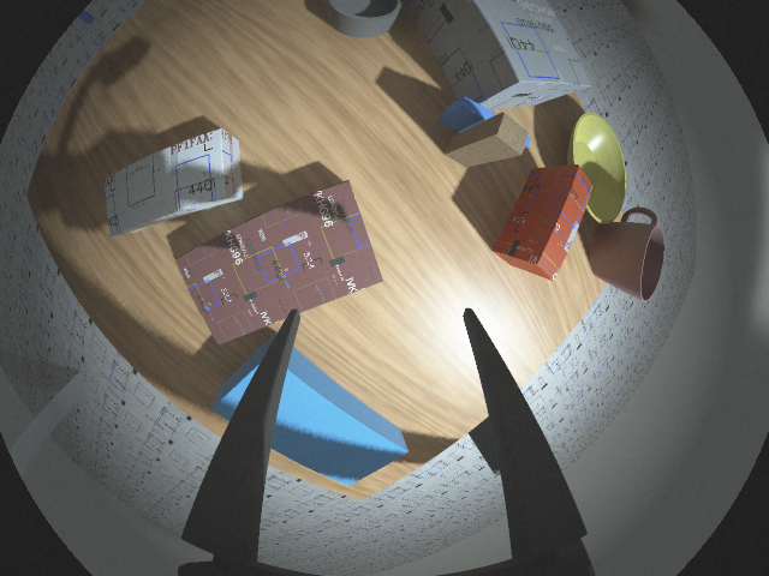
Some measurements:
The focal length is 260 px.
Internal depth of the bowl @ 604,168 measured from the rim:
3.0 cm
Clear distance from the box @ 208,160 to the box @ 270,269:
1.9 cm
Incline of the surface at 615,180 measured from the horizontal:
49 degrees
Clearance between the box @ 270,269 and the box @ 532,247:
11.0 cm
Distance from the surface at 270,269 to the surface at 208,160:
8.8 cm
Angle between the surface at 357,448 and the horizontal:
0 degrees
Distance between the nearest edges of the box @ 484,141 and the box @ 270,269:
8.5 cm
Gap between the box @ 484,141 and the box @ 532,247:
6.3 cm
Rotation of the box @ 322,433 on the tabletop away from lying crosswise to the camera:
51 degrees
